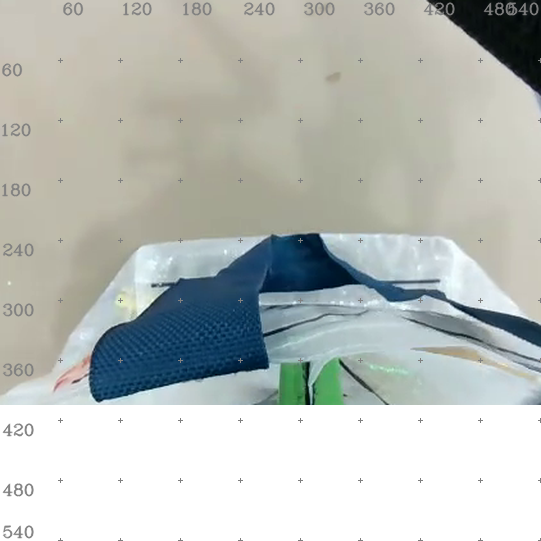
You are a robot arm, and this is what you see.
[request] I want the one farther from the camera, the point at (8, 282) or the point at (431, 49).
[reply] point at (431, 49)
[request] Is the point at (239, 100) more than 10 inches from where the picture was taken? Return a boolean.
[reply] True
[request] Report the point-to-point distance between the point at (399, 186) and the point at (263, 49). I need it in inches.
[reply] 6.1
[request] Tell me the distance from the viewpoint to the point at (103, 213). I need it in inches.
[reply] 13.1
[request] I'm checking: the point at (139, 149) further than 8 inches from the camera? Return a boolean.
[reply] True
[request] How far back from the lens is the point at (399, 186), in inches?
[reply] 14.7
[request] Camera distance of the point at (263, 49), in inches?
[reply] 14.0
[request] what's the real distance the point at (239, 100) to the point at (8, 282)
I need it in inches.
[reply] 9.0
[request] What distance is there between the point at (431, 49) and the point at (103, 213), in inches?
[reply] 12.0
